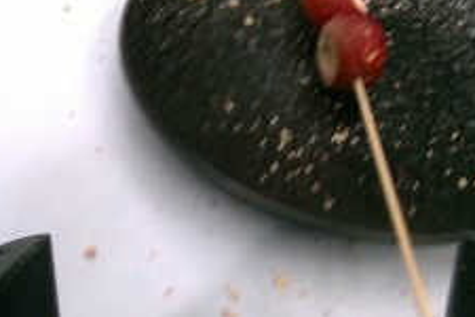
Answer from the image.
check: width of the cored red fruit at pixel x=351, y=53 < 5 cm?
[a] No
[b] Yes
[b] Yes
